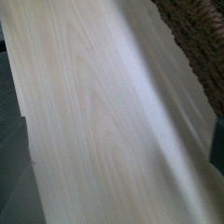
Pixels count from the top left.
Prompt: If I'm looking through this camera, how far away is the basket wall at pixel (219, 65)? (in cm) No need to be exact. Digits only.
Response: 14

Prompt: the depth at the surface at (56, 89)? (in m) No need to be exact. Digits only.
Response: 0.19

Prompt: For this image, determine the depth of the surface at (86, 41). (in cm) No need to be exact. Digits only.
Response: 20

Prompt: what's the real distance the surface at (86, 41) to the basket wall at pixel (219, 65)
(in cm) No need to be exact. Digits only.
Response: 12

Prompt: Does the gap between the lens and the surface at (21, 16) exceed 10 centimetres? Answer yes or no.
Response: Yes

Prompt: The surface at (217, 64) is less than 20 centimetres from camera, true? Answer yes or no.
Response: Yes

